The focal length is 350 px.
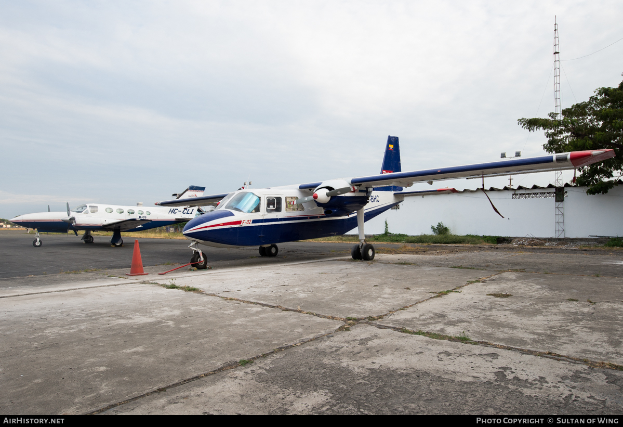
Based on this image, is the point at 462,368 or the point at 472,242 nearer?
the point at 462,368

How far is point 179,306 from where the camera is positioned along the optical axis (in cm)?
530

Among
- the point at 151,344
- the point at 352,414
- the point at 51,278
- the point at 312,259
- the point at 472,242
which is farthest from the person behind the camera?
the point at 472,242

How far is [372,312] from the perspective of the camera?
188 inches

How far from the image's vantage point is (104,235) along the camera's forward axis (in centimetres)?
4056

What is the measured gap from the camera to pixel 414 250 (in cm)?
1595

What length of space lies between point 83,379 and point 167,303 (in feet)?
9.13

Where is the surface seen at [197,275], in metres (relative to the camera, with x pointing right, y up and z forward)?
(-2.88, -1.58, 8.77)

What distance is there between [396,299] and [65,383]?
171 inches

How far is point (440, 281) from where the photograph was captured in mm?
7285

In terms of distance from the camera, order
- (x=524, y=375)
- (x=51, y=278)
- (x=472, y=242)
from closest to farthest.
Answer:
(x=524, y=375)
(x=51, y=278)
(x=472, y=242)

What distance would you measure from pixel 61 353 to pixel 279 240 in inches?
341

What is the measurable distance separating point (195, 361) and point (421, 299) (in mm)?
3699

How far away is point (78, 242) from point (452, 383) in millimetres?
28925

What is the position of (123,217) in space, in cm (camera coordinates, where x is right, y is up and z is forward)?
(-1198, -26, 2202)

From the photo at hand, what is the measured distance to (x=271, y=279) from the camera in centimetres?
788

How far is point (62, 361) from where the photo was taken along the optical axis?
3.15 metres

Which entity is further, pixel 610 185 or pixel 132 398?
pixel 610 185

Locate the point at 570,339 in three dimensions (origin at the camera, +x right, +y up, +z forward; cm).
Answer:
(268, -131, 359)

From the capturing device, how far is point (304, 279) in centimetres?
778

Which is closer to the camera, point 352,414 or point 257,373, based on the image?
point 352,414

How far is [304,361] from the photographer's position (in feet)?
10.1

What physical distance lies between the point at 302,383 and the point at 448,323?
2.34 meters
